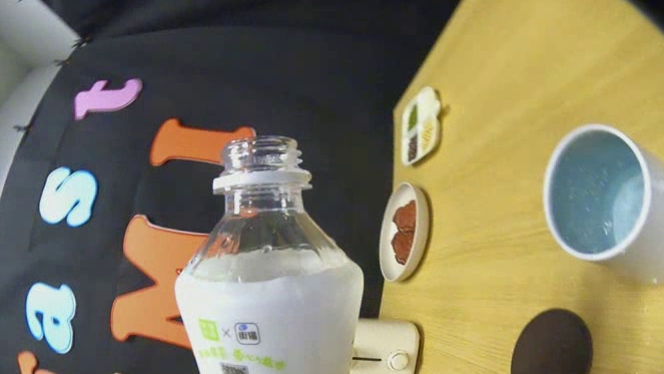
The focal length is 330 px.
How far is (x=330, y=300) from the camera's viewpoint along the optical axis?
8.3cm

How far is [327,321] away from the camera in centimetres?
8.2

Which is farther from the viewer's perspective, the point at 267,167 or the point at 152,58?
the point at 152,58

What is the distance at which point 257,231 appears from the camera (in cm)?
9.1

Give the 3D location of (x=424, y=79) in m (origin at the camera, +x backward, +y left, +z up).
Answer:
(-0.706, -0.215, 0.293)

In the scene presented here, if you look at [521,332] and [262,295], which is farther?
[521,332]

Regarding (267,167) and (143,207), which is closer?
(267,167)

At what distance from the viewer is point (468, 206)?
408mm

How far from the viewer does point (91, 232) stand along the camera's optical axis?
0.705m

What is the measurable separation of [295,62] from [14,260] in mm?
1166

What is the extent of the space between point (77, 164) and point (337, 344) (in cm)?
105.7

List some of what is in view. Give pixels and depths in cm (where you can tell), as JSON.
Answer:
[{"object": "table", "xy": [533, 71]}, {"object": "cup", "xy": [617, 202]}, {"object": "open bottle", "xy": [270, 331], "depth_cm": 7.5}]

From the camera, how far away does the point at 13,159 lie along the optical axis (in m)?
0.826

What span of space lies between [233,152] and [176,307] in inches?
27.63

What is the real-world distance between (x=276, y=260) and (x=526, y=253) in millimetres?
269

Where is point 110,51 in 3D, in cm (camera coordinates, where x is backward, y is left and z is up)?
(-103.1, 84.3, 72.5)

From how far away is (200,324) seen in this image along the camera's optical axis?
0.077 m

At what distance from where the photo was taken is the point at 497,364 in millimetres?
233
